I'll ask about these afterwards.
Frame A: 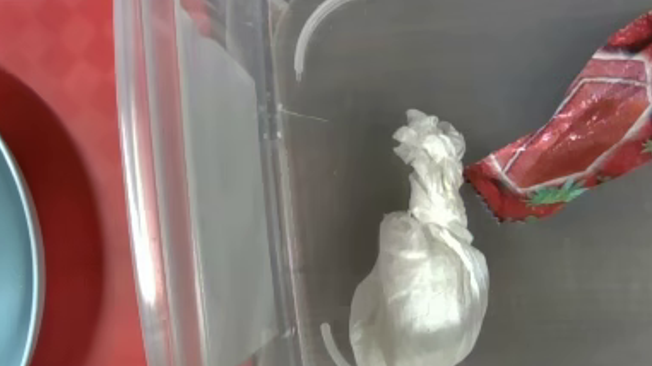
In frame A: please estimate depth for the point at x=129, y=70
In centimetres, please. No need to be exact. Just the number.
11

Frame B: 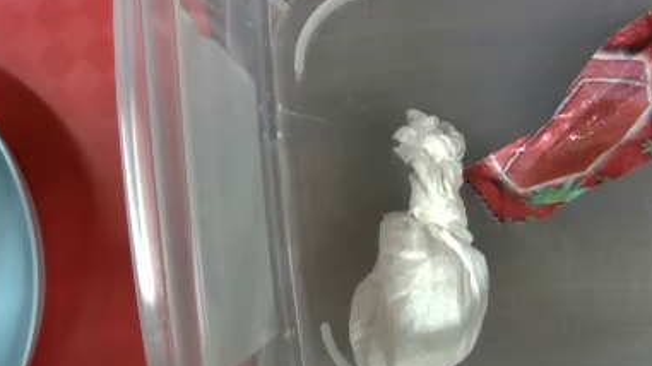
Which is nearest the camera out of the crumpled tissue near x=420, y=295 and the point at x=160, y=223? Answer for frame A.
point at x=160, y=223

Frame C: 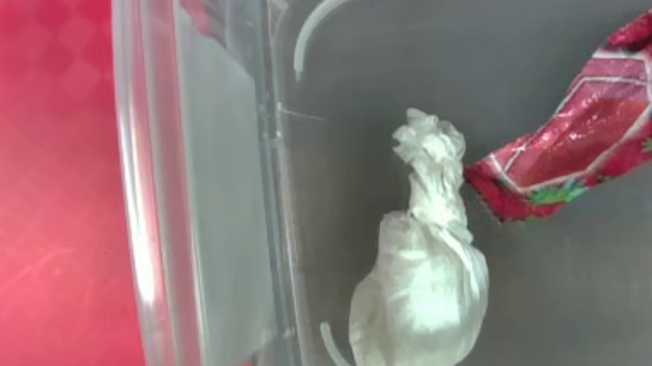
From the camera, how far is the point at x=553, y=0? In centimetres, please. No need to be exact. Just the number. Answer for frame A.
20

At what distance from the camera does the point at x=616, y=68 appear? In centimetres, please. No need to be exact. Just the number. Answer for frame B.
18

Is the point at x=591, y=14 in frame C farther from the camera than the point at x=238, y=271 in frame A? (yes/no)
yes

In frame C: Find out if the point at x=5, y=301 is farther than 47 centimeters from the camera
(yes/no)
no

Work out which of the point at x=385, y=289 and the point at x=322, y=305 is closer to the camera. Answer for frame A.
point at x=385, y=289

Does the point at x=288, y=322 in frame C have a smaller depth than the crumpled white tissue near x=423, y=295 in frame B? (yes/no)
no

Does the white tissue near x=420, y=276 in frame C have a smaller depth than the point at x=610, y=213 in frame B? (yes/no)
yes

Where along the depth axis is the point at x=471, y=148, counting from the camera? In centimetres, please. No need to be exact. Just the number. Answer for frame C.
20

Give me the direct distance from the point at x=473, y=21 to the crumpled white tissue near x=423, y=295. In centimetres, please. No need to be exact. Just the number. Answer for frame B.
10

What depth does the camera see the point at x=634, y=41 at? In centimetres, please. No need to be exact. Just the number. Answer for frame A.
18

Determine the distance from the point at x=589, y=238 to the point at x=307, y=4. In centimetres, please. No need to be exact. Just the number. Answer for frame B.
13

